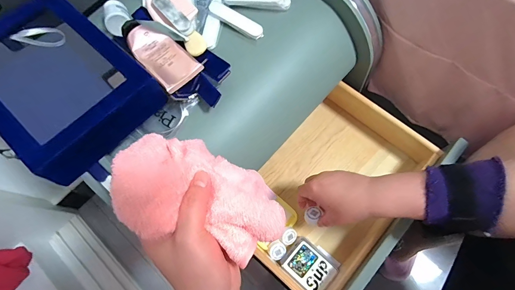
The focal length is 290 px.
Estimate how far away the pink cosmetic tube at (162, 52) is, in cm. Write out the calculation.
Opposite edges: (128, 20), (187, 83)
Real span ≈ 10.6 cm
Span in pixels = √((187 - 128)² + (83 - 20)²) = 86 px
Distance from the camera = focal length × real span / span in pixels = 290 × 10.6 / 86 = 35.7 cm
